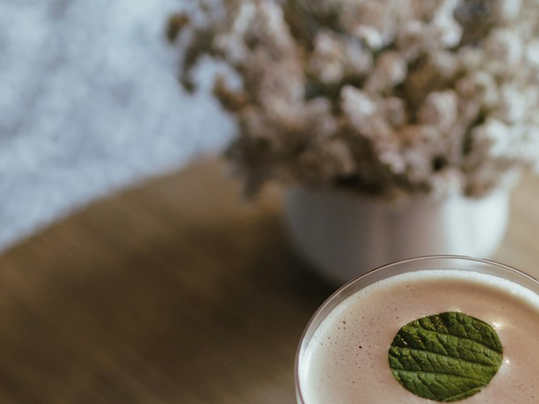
Query: Longest visible extent of the white ceramic pot?
Result: 8.6cm
Query: Find the depth of the dried white flower.
Result: 60.9cm
